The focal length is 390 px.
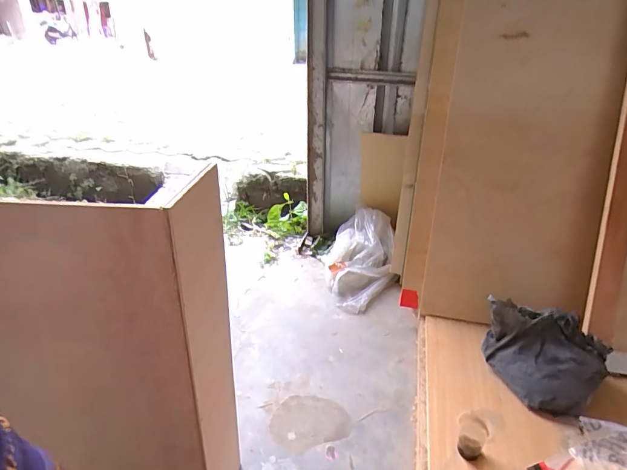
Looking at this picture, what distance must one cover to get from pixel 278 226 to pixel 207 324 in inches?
55.42

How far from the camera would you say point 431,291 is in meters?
1.297

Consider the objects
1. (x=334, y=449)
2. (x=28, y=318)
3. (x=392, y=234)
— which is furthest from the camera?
(x=392, y=234)

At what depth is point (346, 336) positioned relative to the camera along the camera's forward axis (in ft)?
4.233

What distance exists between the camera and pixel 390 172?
1640 millimetres

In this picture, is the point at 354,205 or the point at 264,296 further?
the point at 354,205

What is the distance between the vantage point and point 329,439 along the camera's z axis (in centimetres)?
95.1

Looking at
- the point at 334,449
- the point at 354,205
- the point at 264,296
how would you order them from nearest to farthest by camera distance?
1. the point at 334,449
2. the point at 264,296
3. the point at 354,205

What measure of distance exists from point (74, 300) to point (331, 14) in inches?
70.33

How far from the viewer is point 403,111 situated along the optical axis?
170.8 centimetres

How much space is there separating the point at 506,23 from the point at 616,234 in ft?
2.237

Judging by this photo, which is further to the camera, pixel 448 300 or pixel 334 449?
pixel 448 300

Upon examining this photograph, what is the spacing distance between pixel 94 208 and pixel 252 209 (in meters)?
1.822

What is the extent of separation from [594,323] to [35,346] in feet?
4.190

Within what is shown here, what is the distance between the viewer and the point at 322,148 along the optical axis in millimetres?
1869

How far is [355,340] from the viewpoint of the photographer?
1274mm

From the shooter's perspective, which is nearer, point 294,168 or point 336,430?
point 336,430

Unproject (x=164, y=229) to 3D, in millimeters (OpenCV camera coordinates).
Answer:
(-164, -6, 430)

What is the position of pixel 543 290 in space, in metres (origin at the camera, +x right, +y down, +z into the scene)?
(0.674, 0.162, 1.139)

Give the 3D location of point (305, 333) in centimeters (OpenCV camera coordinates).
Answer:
(-2.7, 32.5, 128.8)

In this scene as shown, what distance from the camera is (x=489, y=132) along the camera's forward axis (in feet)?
3.981

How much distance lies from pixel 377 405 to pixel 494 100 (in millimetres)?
977

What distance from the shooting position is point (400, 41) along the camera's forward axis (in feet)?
5.367
